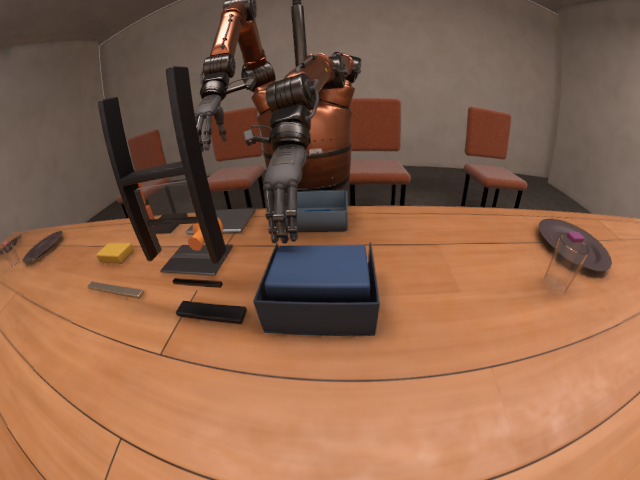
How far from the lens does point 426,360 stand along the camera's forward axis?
265 mm

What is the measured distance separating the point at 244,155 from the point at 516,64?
4.31 meters

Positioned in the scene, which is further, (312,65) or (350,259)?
(312,65)

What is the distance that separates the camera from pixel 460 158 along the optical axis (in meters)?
3.45

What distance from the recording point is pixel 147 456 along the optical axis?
0.516ft

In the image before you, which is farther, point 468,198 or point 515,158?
point 515,158

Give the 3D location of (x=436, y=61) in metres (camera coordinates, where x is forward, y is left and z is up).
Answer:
(2.709, -1.669, 2.557)

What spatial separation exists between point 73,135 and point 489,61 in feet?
21.79

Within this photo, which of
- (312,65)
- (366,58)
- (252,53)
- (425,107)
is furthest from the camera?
(425,107)

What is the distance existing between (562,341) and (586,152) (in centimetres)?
423.5

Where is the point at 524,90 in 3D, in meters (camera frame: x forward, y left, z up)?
(2.623, -3.329, 2.434)

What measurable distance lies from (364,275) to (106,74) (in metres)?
5.90

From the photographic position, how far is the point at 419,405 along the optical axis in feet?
0.71

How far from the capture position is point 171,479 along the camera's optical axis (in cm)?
14.2

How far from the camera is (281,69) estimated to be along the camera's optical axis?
118.31 inches

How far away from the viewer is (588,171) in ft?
6.78

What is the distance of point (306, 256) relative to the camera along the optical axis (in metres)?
0.34

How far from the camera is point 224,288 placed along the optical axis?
40.4cm

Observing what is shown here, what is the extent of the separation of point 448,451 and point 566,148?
4772 mm

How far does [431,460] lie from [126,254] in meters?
0.70

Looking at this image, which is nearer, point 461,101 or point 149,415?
point 149,415

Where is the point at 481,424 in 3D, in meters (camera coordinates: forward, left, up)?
(0.179, -0.173, -0.198)

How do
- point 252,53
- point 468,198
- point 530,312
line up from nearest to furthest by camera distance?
1. point 530,312
2. point 252,53
3. point 468,198
